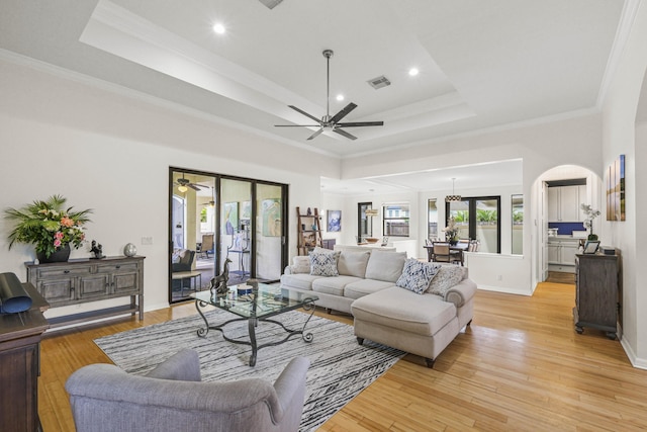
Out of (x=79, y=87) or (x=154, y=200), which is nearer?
(x=79, y=87)

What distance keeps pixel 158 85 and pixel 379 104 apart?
3.46 metres

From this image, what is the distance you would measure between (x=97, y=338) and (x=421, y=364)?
3.62 m

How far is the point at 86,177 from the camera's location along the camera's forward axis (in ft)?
13.1

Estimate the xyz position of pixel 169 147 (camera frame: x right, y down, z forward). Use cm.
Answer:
(-245, -109, 479)

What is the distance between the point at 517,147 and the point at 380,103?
8.44 feet

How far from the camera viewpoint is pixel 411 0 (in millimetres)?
2514

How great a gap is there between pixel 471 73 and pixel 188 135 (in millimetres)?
4287

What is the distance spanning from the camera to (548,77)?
12.4 ft

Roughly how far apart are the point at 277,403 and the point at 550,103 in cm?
555

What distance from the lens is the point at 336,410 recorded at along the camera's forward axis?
221 cm

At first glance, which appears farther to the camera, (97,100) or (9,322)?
(97,100)

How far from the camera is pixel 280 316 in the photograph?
4316 millimetres

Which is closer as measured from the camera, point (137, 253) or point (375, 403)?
point (375, 403)

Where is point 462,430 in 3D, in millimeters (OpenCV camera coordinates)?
(921, 1421, 1997)

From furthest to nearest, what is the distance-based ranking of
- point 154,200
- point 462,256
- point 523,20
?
1. point 462,256
2. point 154,200
3. point 523,20

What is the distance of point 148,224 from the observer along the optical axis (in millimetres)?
4551

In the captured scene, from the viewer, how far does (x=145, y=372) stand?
8.86ft

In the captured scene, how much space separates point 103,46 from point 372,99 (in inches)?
145

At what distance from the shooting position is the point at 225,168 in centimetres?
561

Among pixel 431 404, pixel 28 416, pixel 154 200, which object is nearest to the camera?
pixel 28 416

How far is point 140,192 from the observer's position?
14.7ft

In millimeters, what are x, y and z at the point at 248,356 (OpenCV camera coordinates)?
(-759, 1417, 3037)
